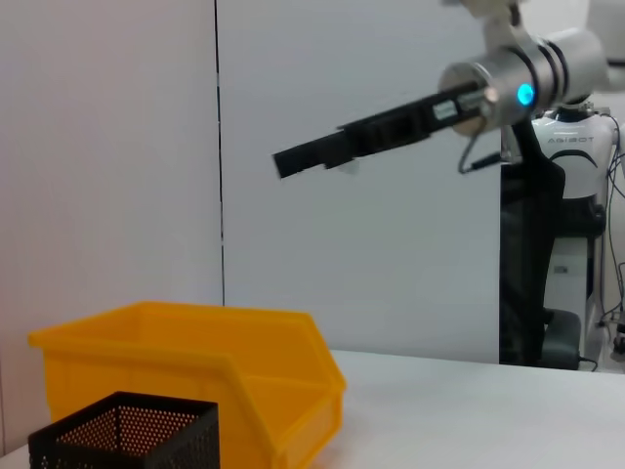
Say the depth of the spot at pixel column 104, row 362. No need to be exact. Write numbers in words.
Answer:
Forty-four centimetres.
Distance from the spot at pixel column 591, row 331 to the spot at pixel column 552, row 26? No need to be exact. Write numbers in words.
Answer:
One hundred twenty-four centimetres.
In this picture, how far from the camera is the spot at pixel column 562, row 241? No need to be exact. Write numbers in words.
Answer:
Two hundred thirty-five centimetres.
Compare the depth of the spot at pixel column 418, row 177 and the spot at pixel column 509, row 191. Which is farther?
Answer:
The spot at pixel column 509, row 191.
How much distance separates the camera from the spot at pixel column 591, row 331? No need to be exact. Write numbers in words.
Answer:
Two hundred thirty-four centimetres.
Work out how far the spot at pixel column 552, row 26 is from the camera's viewpoint. No need to be exact. Write numbers in words.
Answer:
Two hundred forty-five centimetres.
Say the depth of the spot at pixel column 451, row 260. No need to be exact. Write numbers in words.
Answer:
Eighty-one centimetres.
How far is the spot at pixel column 418, row 177 from the spot at pixel column 509, row 191? No need to be exact. Write numbers in words.
Answer:
Eighty-six centimetres.
